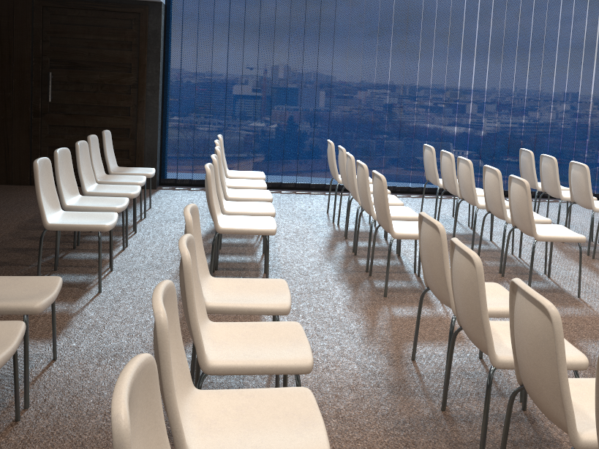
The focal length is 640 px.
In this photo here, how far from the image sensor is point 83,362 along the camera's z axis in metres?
3.58

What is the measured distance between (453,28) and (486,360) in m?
6.12

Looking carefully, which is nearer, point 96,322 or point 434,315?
point 96,322

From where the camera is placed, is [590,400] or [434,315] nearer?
[590,400]

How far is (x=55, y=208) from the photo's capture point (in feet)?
15.9

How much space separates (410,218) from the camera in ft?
17.7

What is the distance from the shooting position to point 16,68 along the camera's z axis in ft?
26.5

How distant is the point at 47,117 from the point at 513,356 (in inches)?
283

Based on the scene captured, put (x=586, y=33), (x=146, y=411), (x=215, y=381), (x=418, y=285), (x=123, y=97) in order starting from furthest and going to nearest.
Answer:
1. (x=586, y=33)
2. (x=123, y=97)
3. (x=418, y=285)
4. (x=215, y=381)
5. (x=146, y=411)

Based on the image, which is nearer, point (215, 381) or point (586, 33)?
point (215, 381)

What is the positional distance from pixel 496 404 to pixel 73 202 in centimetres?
363

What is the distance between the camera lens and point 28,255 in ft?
17.8

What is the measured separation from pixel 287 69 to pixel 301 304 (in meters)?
4.83

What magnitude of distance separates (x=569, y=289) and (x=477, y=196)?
5.56ft

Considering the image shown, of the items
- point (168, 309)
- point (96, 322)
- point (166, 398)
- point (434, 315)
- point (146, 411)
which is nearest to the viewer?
point (146, 411)

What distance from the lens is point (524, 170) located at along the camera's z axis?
24.7 ft

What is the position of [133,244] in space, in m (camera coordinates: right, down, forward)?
(-1.49, 0.17, 5.89)

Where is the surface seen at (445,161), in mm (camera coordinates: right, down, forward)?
(1547, -664, 6694)

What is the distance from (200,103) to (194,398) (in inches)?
268

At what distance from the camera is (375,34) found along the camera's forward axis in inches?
340

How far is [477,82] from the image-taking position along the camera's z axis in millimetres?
8907

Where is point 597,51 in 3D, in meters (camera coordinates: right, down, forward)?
(4.35, -2.51, 8.95)

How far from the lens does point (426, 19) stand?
863 centimetres
